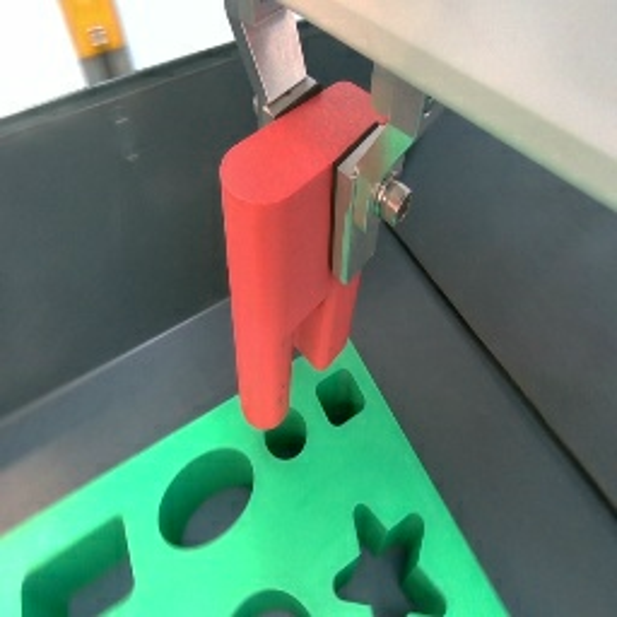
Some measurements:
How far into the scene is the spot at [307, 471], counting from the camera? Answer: About 22.0 cm from the camera.
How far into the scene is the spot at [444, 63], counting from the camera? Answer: About 7.1 cm from the camera.
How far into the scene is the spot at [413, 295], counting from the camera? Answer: About 34.9 cm from the camera.
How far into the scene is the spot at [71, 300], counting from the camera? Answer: About 28.1 cm from the camera.
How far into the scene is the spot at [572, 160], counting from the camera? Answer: About 6.3 cm from the camera.
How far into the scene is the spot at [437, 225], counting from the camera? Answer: About 35.0 cm from the camera.
